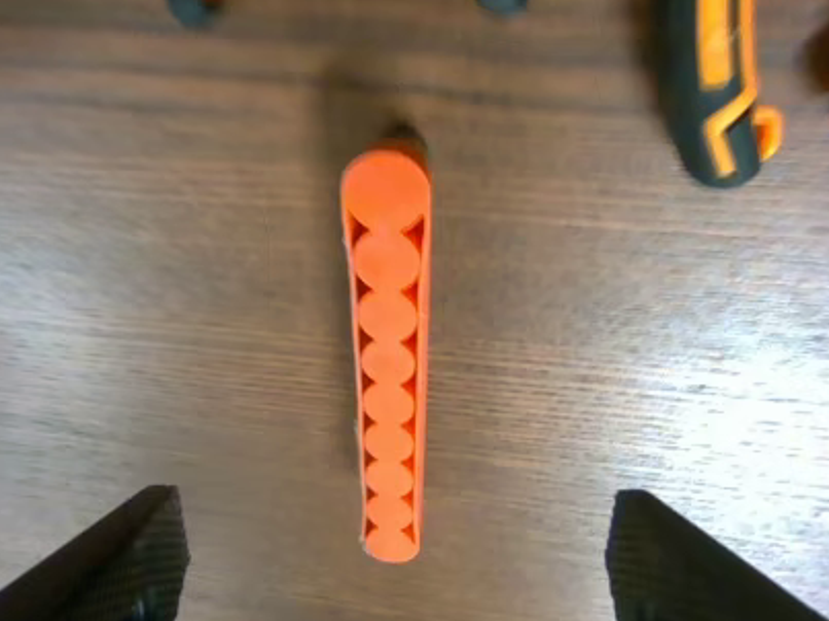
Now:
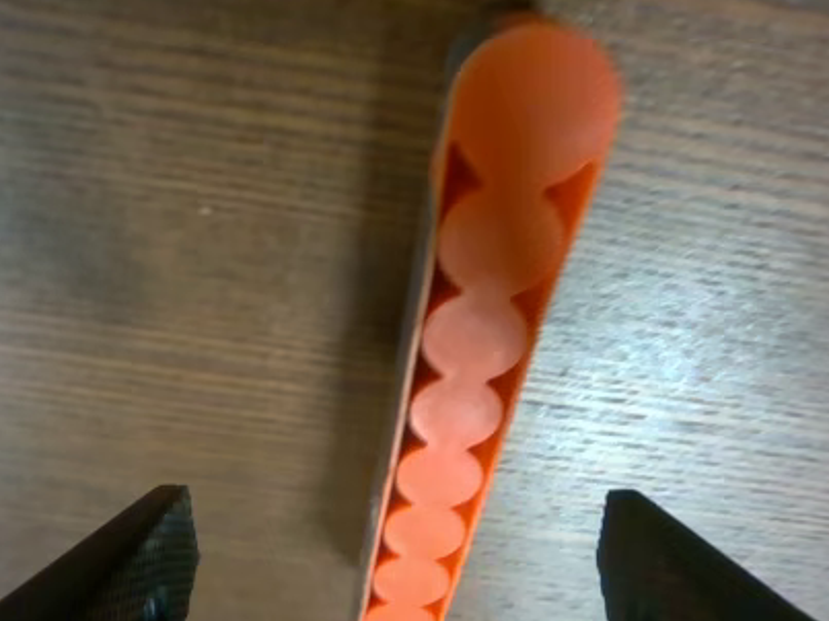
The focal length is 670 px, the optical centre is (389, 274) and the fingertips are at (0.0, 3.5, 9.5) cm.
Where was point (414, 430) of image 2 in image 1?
[365, 374]
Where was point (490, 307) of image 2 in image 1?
[388, 297]
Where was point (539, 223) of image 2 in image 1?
[402, 248]
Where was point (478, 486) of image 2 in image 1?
[412, 411]
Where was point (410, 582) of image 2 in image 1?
[387, 479]
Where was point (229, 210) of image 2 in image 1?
[266, 256]
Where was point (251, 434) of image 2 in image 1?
[296, 392]
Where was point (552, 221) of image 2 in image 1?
[410, 247]
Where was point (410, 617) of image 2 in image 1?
[394, 506]
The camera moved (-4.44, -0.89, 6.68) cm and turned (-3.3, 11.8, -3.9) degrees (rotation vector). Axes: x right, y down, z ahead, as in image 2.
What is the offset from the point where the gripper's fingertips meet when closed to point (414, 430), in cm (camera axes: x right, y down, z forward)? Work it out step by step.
Match in image 1: (365, 374)
Lens distortion: small
Corrected for the turn = (365, 374) rotated by (3.3, -11.8, 3.9) degrees = (219, 330)
Shift in x = 219 - 414 = -195 px
Pixels from centre = 219 - 389 = -170 px
Depth = (focal length × move right - pixels from centre × move ahead) / shift = (670 × (-4.44) - (-170) × 6.68) / (-195) = (-2974.8 - (-1135.6)) / (-195) = -1839.2 / (-195) = 9.4 cm
Right of the camera = (x - centre x) × depth / focal length = (414 - 389) × 9.4 / 670 = 0.4 cm
Down from the camera = (y - centre y) × depth / focal length = (430 - 274) × 9.4 / 670 = 2.2 cm
Offset = (right, down, depth) - fingertips = (0.4, 2.2, 9.4) - (0.0, 3.5, 9.5) = (0.4, -1.3, -0.1) cm
If I closed now, would that point be between the fingertips? maybe
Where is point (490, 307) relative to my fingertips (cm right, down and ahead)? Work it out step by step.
Match in image 1: (388, 297)
Lens distortion: small
Corrected for the turn = (388, 297) rotated by (3.3, -11.8, 3.9) degrees = (248, 253)
Shift in x = 248 - 490 = -242 px
Pixels from centre = 248 - 389 = -141 px
Depth = (focal length × move right - pixels from centre × move ahead) / shift = (670 × (-4.44) - (-141) × 6.68) / (-242) = (-2974.8 - (-941.88)) / (-242) = -2032.92 / (-242) = 8.4 cm
Right of the camera = (x - centre x) × depth / focal length = (490 - 389) × 8.4 / 670 = 1.3 cm
Down from the camera = (y - centre y) × depth / focal length = (307 - 274) × 8.4 / 670 = 0.4 cm
Offset = (right, down, depth) - fingertips = (1.3, 0.4, 8.4) - (0.0, 3.5, 9.5) = (1.3, -3.1, -1.1) cm
If I closed now, would that point be between the fingertips? no
